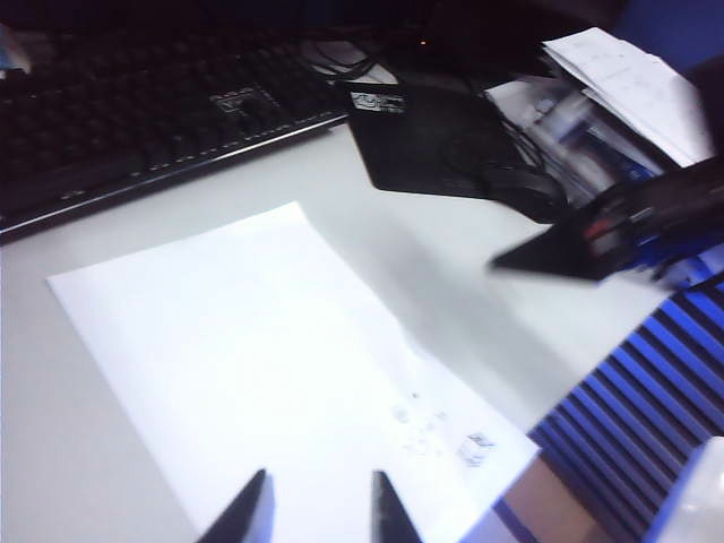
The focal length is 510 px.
If I'm looking through this camera, how far away is the paper located at [261, 352]?
=> 366 millimeters
What's the depth to the spot at [476, 270]?
=> 510 millimeters
I need to know if the spot at [189, 490] is closer than 130 millimeters to the camera.
=> No
how far apart the spot at [189, 490] and the paper located at [261, 352]
=> 102 millimeters
